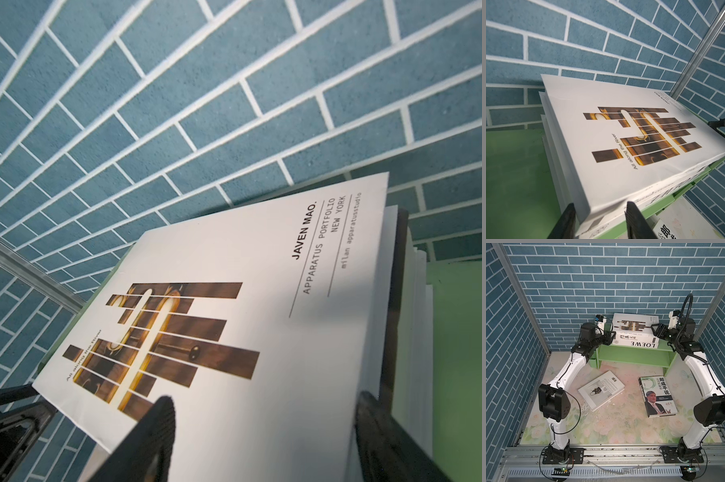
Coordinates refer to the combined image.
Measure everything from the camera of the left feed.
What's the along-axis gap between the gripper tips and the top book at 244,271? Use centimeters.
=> 9.4
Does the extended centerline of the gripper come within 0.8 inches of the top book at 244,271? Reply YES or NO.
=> YES.
